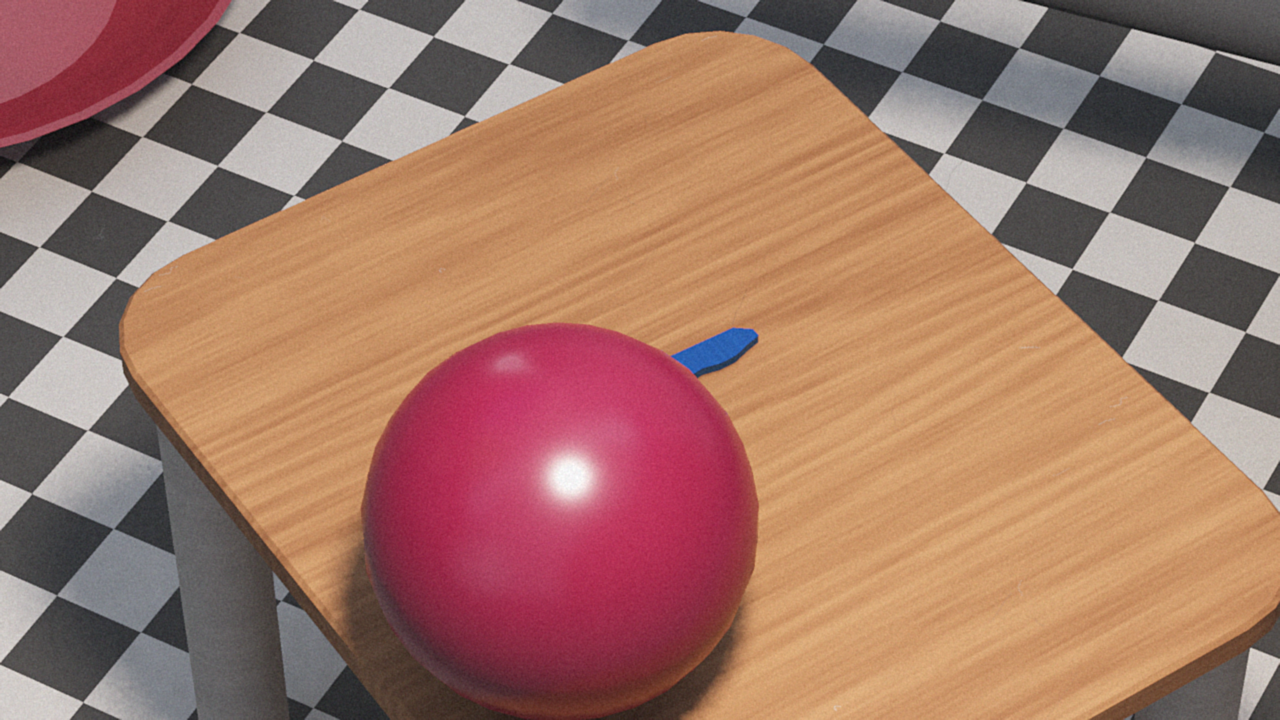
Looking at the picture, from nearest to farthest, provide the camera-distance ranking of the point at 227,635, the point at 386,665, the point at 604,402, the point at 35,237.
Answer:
the point at 604,402
the point at 386,665
the point at 227,635
the point at 35,237

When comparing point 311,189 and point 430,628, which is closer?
point 430,628

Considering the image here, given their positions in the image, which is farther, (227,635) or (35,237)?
(35,237)

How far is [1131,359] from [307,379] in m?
0.264

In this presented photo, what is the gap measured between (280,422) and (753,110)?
0.403 feet

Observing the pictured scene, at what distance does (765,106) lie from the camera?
751 mm

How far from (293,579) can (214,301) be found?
0.233 feet

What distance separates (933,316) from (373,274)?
0.352ft

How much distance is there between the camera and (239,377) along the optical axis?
2.297 feet

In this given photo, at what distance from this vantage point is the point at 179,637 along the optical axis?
2.741 feet

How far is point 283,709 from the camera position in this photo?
2.587 feet

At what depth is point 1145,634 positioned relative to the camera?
25.83 inches

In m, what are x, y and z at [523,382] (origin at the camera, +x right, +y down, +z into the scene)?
(-0.019, 0.004, 0.607)

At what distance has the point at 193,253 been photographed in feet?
2.372

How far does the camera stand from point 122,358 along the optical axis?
2.316 ft

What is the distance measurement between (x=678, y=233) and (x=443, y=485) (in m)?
0.137

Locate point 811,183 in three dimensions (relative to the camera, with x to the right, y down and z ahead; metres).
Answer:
(0.034, -0.035, 0.736)

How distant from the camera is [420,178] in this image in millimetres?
737

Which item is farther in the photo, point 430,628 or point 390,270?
point 390,270

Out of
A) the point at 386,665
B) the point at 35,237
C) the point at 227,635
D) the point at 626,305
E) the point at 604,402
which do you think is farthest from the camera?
the point at 35,237

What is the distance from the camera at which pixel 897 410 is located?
27.30 inches

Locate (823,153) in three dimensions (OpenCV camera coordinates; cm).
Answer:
(3.6, -4.1, 74.2)

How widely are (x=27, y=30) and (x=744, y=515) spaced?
411 mm
